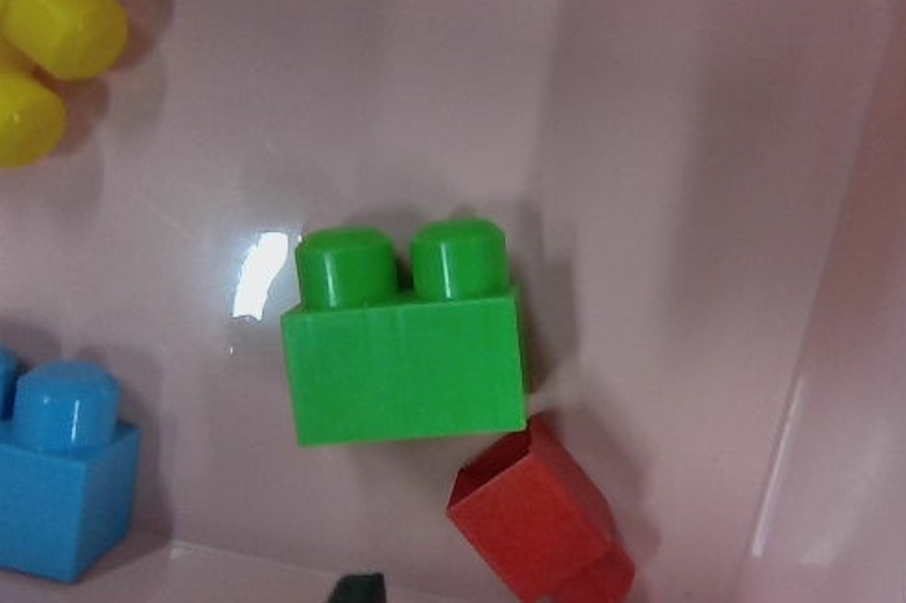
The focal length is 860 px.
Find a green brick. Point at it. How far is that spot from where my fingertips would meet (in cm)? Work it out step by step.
Where the fingertips would meet: pixel (642, 591), depth ≈ 16.0 cm
Green brick: pixel (388, 364), depth ≈ 23.2 cm
Ahead = object depth − fingertip depth = 23.2 − 16.0 = 7.2 cm
Right of the fingertips ≈ -6.3 cm
Down from the fingertips ≈ -3.5 cm
Distance = √(ahead² + right² + down²) = √(7.2² + (-6.3)² + (-3.5)²) = 10.2 cm
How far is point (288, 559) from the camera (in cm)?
27.9
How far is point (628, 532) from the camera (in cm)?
27.8
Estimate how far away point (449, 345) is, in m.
0.23
